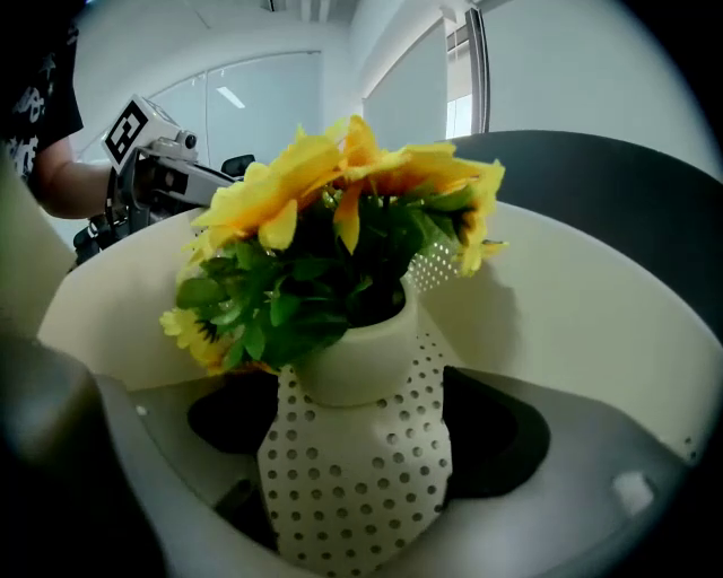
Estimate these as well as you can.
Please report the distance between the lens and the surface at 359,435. Roughly 0.097 meters
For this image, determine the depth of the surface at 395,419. Roughly 0.105 meters
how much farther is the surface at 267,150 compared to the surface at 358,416 Roughly 1.132 meters
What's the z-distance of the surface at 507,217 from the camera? Roughly 0.088 meters
